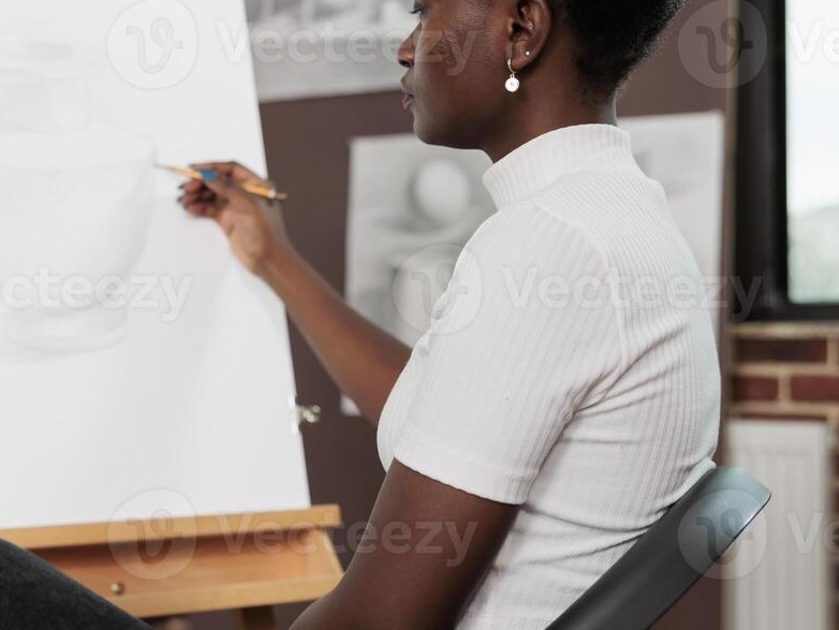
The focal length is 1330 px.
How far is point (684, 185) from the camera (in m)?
2.062
